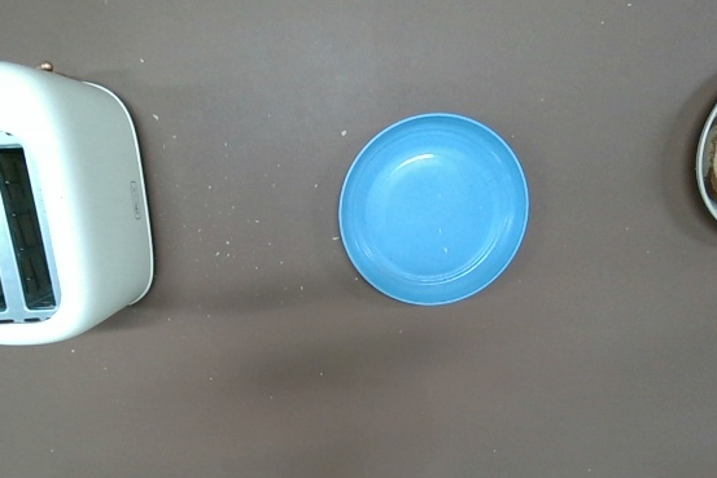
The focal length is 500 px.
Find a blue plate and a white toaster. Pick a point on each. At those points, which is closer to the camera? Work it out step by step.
Blue plate: pixel (434, 193), depth ≈ 53.6 cm
White toaster: pixel (31, 206), depth ≈ 42.2 cm
Comparison: 42.2 < 53.6
Answer: white toaster
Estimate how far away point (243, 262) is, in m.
0.562
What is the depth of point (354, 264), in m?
0.536
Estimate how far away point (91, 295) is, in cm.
41.8
